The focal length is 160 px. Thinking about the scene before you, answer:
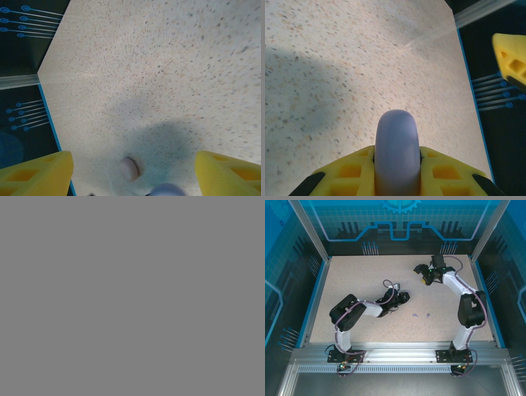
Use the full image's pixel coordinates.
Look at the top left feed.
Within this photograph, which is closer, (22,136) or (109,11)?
(109,11)

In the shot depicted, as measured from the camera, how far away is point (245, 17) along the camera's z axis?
0.517ft

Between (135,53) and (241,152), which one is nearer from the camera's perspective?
(241,152)

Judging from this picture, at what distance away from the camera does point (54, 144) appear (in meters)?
0.734

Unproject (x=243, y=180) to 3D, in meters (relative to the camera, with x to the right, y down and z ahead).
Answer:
(0.042, 0.030, 0.059)

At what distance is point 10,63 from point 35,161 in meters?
0.653

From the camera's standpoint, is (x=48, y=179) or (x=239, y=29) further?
(x=239, y=29)

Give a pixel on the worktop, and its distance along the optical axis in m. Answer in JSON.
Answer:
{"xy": [163, 61], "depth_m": 0.235}

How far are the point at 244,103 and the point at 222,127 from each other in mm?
40

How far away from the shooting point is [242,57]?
16.6 centimetres

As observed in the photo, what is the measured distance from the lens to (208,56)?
0.190 meters

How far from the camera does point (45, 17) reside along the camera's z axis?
416mm

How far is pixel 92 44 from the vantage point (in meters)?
0.356

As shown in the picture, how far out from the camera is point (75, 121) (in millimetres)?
509

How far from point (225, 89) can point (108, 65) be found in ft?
0.732

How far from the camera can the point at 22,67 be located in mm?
631

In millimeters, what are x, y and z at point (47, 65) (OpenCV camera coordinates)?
(-310, -125, 588)

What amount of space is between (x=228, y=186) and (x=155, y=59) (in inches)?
8.13
